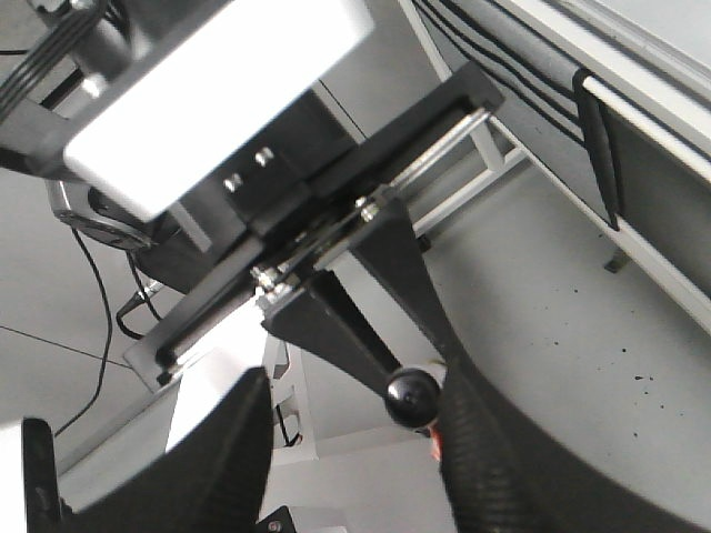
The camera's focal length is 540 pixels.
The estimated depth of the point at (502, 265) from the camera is 48.7 in.
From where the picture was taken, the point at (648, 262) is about 26.4 in away.
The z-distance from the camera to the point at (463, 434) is 3.8 in.
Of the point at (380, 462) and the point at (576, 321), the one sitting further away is the point at (576, 321).
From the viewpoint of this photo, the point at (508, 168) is 48.7 in away.
